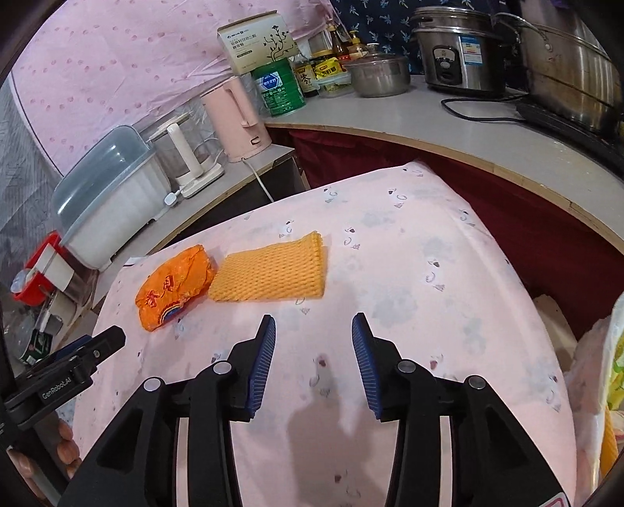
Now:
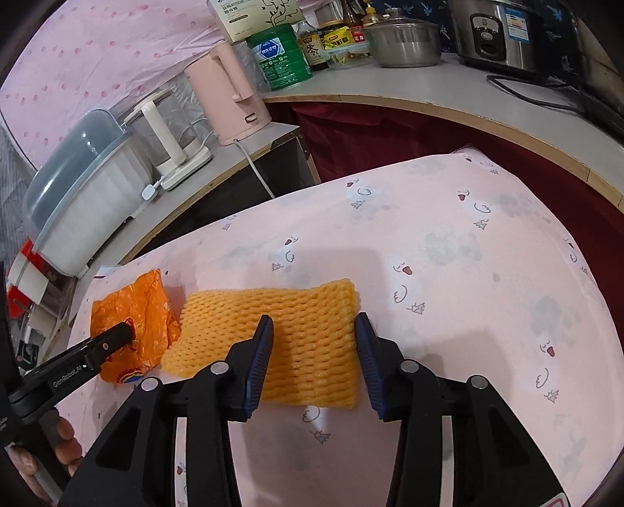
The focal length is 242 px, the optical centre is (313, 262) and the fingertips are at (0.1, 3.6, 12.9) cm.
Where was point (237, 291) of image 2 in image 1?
[259, 247]
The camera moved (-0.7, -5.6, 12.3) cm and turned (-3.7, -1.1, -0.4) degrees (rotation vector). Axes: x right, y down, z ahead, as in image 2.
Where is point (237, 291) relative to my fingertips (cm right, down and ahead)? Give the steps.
Match in image 1: (259, 247)
Lens distortion: small
Corrected for the turn = (259, 247) rotated by (3.7, 1.1, 0.4) degrees = (264, 231)
Parallax in y = 231 - 291 = -60 px
Pixels from centre = 231 - 262 = -31 px
Depth = (focal length × move down - pixels from centre × move ahead) / parallax = (242 × (-5.6) - (-31) × 12.3) / (-60) = (-1355.2 - (-381.3)) / (-60) = -973.9 / (-60) = 16.2 cm
Right of the camera ≈ -5.3 cm
Down from the camera ≈ 2.0 cm
From the fingertips = (right, down, depth) - fingertips = (-5.3, 2.0, 16.2) - (0.1, 3.6, 12.9) = (-5.4, -1.6, 3.3) cm
Between the fingers? no
